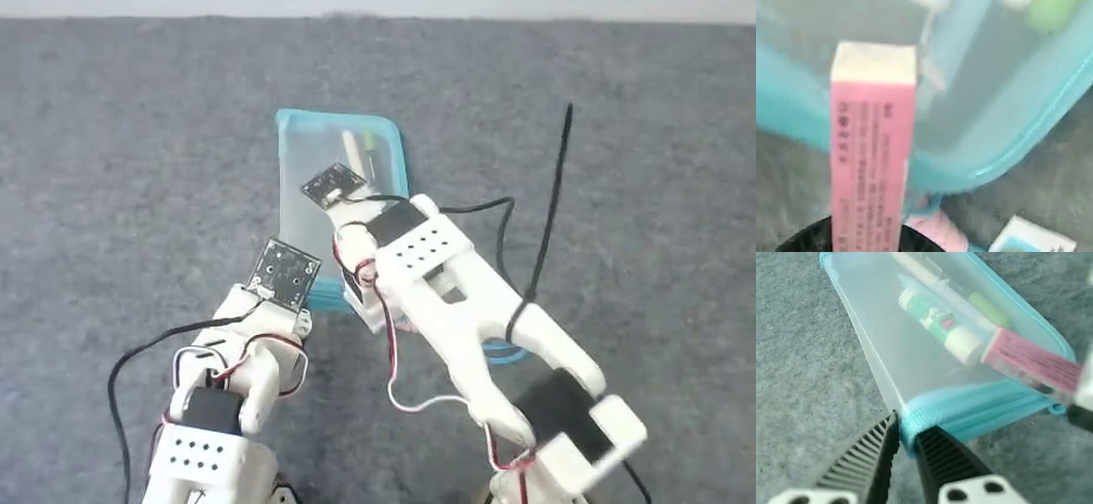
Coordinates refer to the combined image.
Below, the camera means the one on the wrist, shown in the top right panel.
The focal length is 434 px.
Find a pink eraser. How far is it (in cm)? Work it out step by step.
Position in the image: (873, 168)
Opposite edges: (830, 163), (907, 167)
Size in the image = √((907 - 830)² + (167 - 163)²) = 77 px
Real size ≈ 1.6 cm
Depth = focal length · real size / size in the image = 434 · 1.6 / 77 = 9.0 cm
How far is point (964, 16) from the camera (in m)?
0.132
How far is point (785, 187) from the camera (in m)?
0.157
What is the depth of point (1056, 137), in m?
0.148
